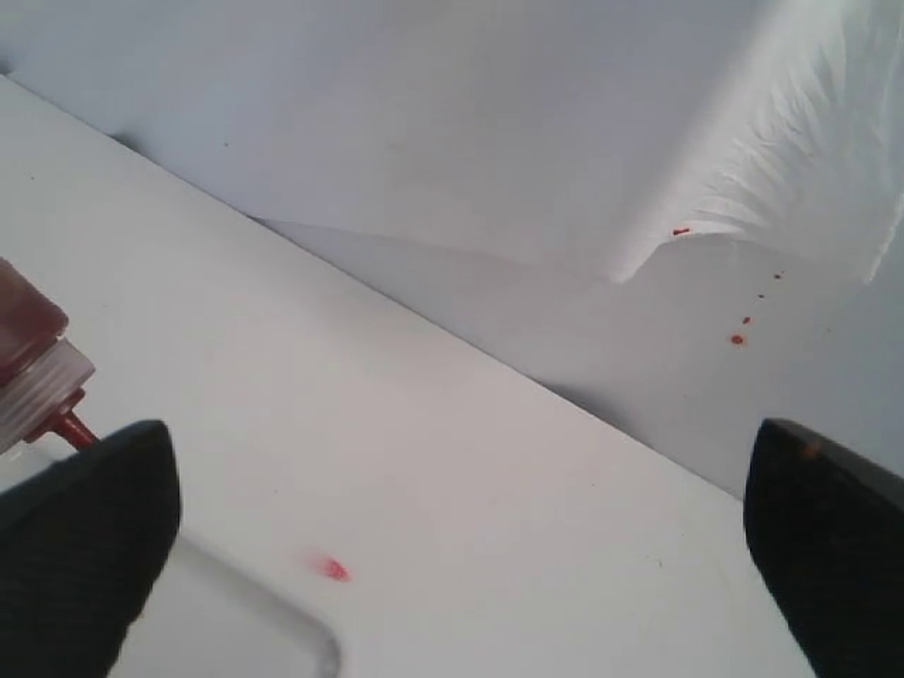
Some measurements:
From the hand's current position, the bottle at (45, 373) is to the left.
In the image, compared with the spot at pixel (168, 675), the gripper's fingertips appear higher.
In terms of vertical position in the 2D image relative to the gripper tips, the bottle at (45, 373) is further up.
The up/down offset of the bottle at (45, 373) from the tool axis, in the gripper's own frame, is 2 in down.
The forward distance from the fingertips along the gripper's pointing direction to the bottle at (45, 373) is 6 in.
